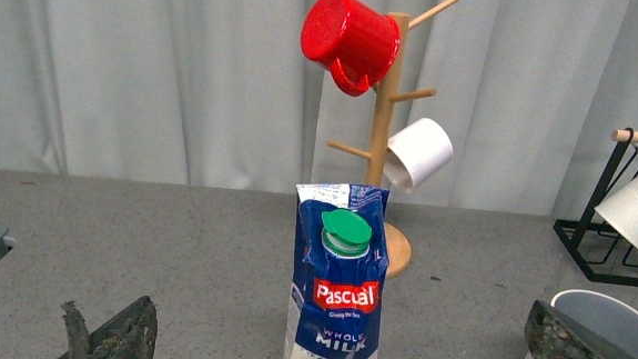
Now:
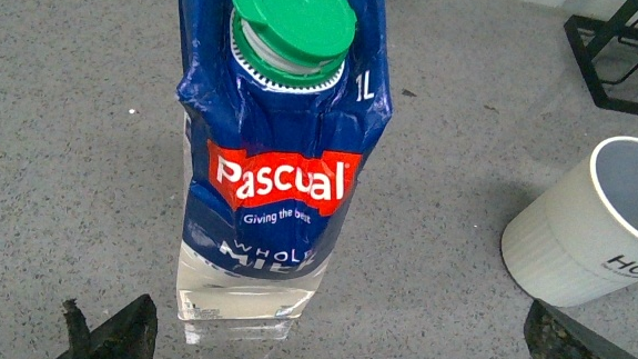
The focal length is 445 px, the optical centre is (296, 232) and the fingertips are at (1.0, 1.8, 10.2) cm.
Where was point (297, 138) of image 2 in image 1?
[351, 277]
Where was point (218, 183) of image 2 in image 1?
[317, 299]
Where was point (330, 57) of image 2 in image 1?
[361, 243]
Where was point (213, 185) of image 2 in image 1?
[315, 301]
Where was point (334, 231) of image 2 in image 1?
[374, 327]
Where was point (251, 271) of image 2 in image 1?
[332, 353]
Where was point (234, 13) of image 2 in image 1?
[323, 230]
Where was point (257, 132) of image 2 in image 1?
[334, 275]
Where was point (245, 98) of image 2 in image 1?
[329, 261]
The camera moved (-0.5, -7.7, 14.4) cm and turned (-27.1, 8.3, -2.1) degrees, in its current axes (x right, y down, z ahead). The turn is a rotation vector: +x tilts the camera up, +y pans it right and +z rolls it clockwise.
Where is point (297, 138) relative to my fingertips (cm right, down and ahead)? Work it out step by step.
In image 1: (351, 277)
Lens distortion: small
With the camera's turn undone = (351, 277) rotated by (27.1, -8.3, 2.1) degrees = (289, 59)
Parallax in y = 59 − 138 = -79 px
Pixels from centre = 59 − 232 = -173 px
Depth = (focal length × move down − pixels from centre × move ahead) / parallax = (445 × (-7.7) − (-173) × 14.4) / (-79) = (-3426.5 − (-2491.2)) / (-79) = -935.3 / (-79) = 11.8 cm
Right of the camera = (x − centre x) × depth / focal length = (297 − 296) × 11.8 / 445 = 0.0 cm
Down from the camera = (y − centre y) × depth / focal length = (138 − 232) × 11.8 / 445 = -2.5 cm
Offset = (right, down, depth) − fingertips = (0.0, -2.5, 11.8) − (1.0, 1.8, 10.2) = (-1.0, -4.3, 1.6) cm
Between the fingers? no
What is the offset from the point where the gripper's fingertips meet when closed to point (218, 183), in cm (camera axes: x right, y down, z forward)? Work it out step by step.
In image 1: (317, 299)
Lens distortion: small
With the camera's turn undone = (317, 299) rotated by (27.1, -8.3, 2.1) degrees = (252, 82)
Parallax in y = 82 − 183 = -101 px
Pixels from centre = 82 − 232 = -150 px
Depth = (focal length × move down − pixels from centre × move ahead) / parallax = (445 × (-7.7) − (-150) × 14.4) / (-101) = (-3426.5 − (-2160)) / (-101) = -1266.5 / (-101) = 12.5 cm
Right of the camera = (x − centre x) × depth / focal length = (218 − 296) × 12.5 / 445 = -2.2 cm
Down from the camera = (y − centre y) × depth / focal length = (183 − 232) × 12.5 / 445 = -1.4 cm
Offset = (right, down, depth) − fingertips = (-2.2, -1.4, 12.5) − (1.0, 1.8, 10.2) = (-3.2, -3.2, 2.3) cm
Between the fingers? no
